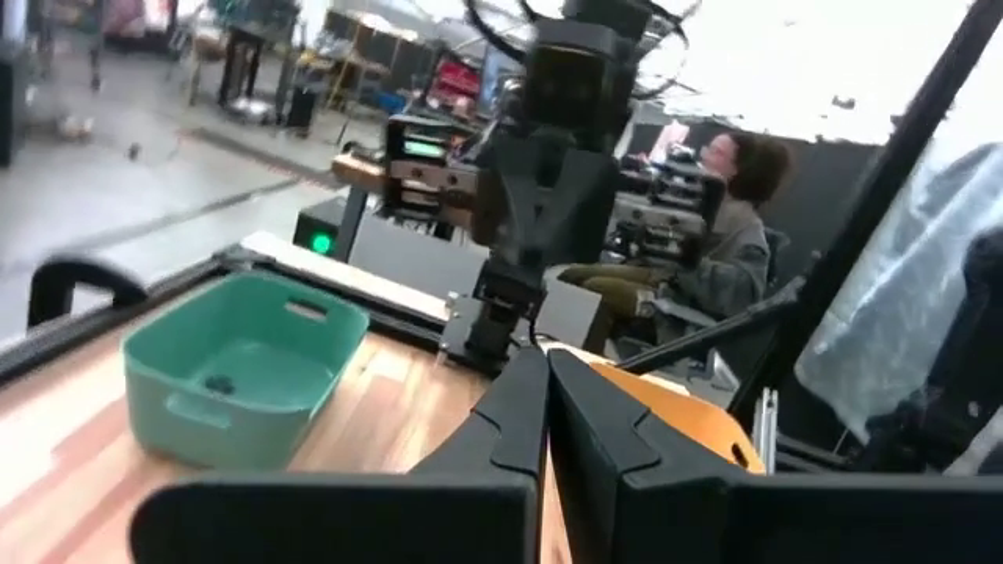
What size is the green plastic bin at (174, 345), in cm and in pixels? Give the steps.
True span ≈ 17.7 cm
Edge pixels: (131, 332), (324, 402)
Span in pixels = √((324 - 131)² + (402 - 332)²) = 205 px
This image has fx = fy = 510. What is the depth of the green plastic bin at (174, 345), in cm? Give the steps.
Depth = focal length · true span / span in pixels = 510 · 17.7 / 205 = 44.0 cm
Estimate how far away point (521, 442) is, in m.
0.07
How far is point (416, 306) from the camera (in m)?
0.76
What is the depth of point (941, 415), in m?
0.67
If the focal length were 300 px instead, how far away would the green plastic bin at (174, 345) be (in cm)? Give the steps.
Depth = focal length · true span / span in pixels = 300 · 17.7 / 205 = 25.9 cm
